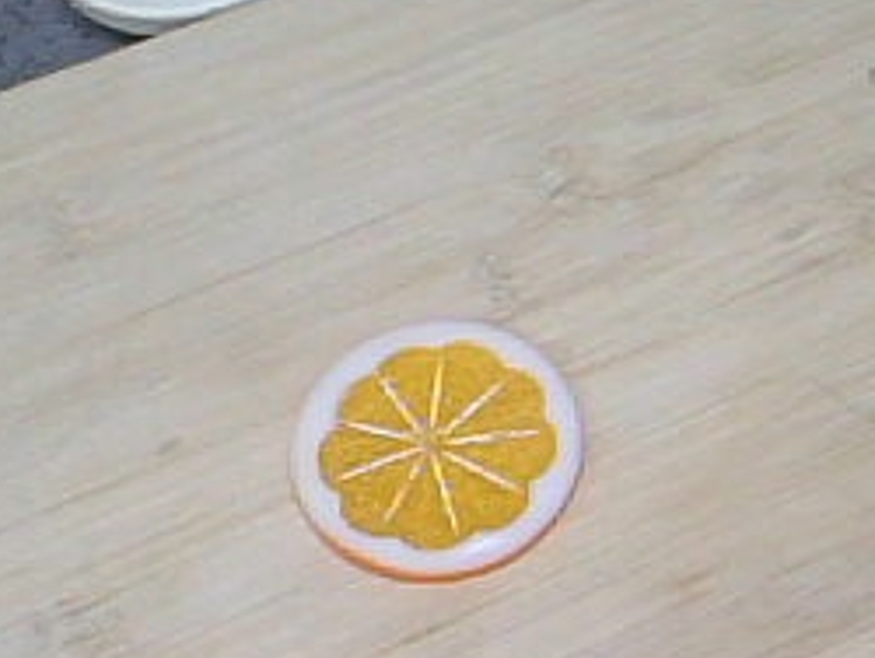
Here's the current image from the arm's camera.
- Quick check: width of the orange?
- 5.5 centimetres
- Please report the distance between the lens and the orange.
- 33.5 centimetres
